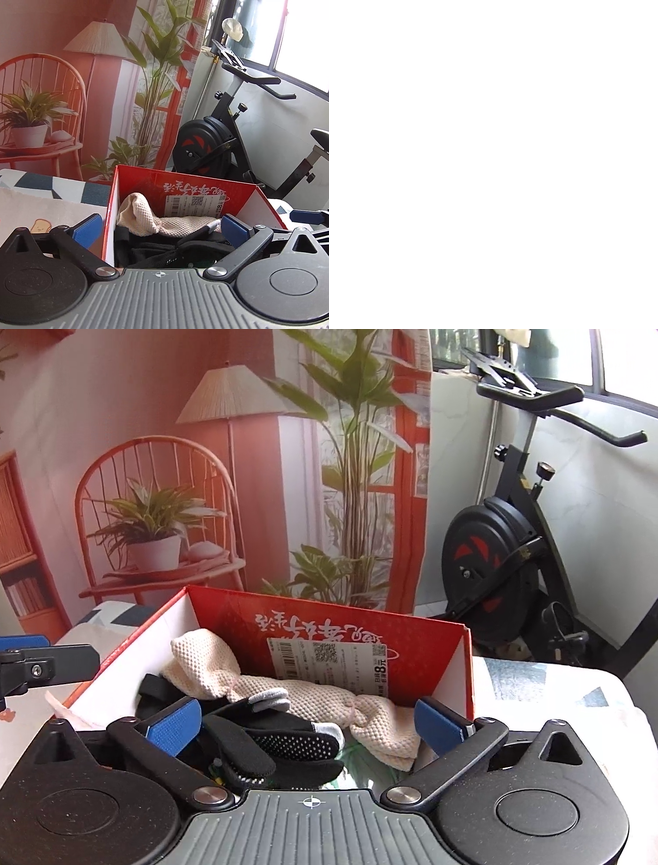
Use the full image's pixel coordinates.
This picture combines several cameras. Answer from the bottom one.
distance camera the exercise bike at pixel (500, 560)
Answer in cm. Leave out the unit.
92.0
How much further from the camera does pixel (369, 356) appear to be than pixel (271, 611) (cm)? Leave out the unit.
28.4
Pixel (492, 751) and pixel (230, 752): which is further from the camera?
pixel (230, 752)
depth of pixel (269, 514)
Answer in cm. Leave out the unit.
76.9
